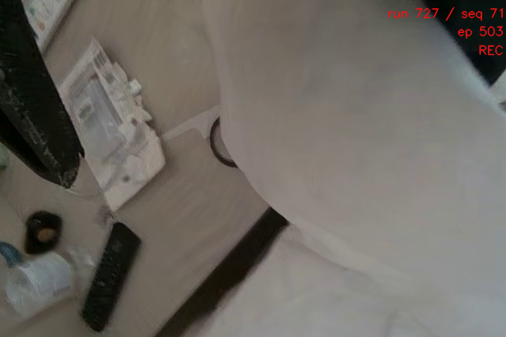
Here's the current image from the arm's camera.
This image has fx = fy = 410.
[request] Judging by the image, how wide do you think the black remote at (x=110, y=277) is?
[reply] Approximately 4.3 cm.
